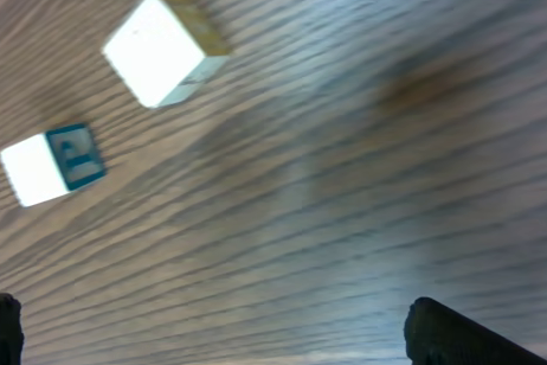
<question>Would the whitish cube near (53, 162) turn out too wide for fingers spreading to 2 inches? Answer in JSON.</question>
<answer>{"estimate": false}</answer>
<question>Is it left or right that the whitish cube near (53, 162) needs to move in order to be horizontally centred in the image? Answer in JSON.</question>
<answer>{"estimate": "right"}</answer>
